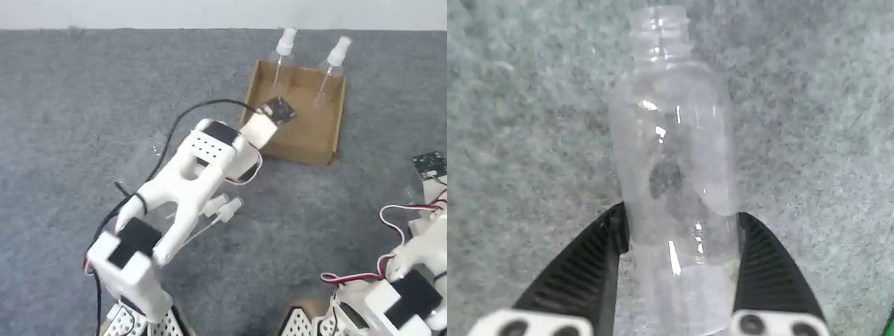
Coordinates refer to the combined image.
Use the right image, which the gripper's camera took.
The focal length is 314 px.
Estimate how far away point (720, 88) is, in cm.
12.2
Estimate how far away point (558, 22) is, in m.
0.107
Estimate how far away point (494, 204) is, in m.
0.120
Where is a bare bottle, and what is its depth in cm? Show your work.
Location: (674, 161)
Edges: (618, 178), (736, 164)
Span in pixels = √((736 − 618)² + (178 − 164)²) = 119 px
Real span ≈ 4.9 cm
Depth = focal length × real span / span in pixels = 314 × 4.9 / 119 = 12.9 cm
